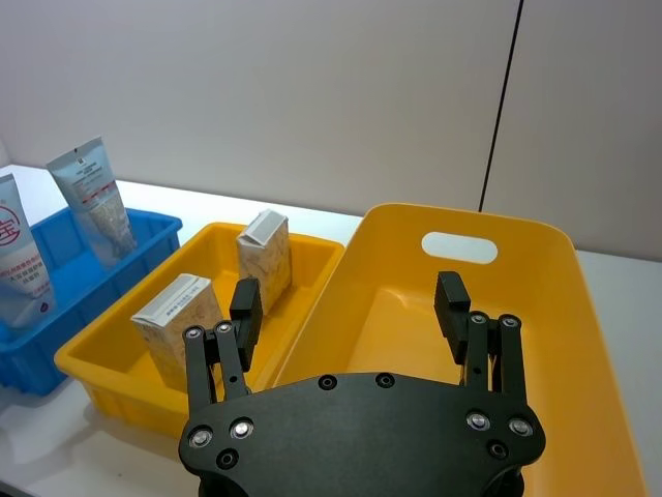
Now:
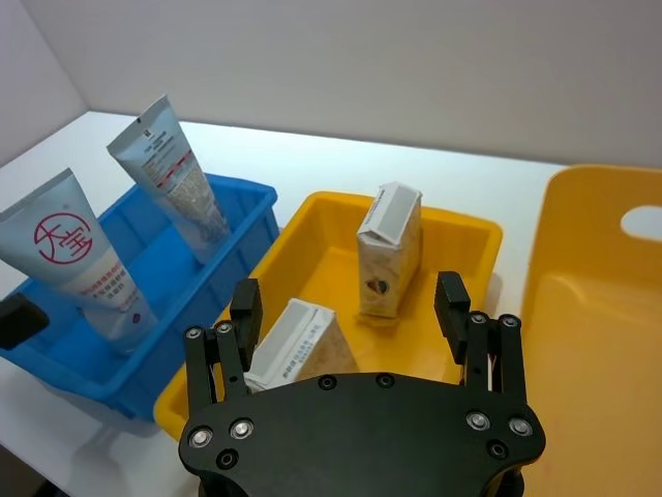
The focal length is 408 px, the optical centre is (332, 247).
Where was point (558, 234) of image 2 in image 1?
[385, 255]
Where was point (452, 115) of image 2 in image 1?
[328, 182]
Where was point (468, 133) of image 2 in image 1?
[340, 196]
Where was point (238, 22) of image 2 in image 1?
[166, 99]
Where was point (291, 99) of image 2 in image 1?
[204, 163]
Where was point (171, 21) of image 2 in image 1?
[108, 92]
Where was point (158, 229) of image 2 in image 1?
[72, 253]
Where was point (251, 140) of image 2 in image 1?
[167, 194]
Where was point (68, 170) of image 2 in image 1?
[10, 175]
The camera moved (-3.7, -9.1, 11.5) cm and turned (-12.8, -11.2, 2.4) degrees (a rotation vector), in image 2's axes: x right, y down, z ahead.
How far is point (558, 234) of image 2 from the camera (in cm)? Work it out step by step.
Same point in image 1: (385, 255)
Lens distortion: small
Corrected for the turn = (385, 255) rotated by (12.8, 11.2, -2.4) degrees = (470, 156)
Shift in x = 470 - 558 = -88 px
Pixels from centre = 470 - 332 = 138 px
Depth = (focal length * move right - pixels from centre * move ahead) / shift = (408 * (-3.7) - 138 * 11.5) / (-88) = (-1509.6 - 1587) / (-88) = -3096.6 / (-88) = 35.2 cm
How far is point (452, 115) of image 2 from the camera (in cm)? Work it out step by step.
Same point in image 1: (328, 182)
Lens distortion: small
Corrected for the turn = (328, 182) rotated by (12.8, 11.2, -2.4) degrees = (406, 80)
Shift in x = 406 - 452 = -46 px
Pixels from centre = 406 - 332 = 74 px
Depth = (focal length * move right - pixels from centre * move ahead) / shift = (408 * (-3.7) - 74 * 11.5) / (-46) = (-1509.6 - 851) / (-46) = -2360.6 / (-46) = 51.3 cm
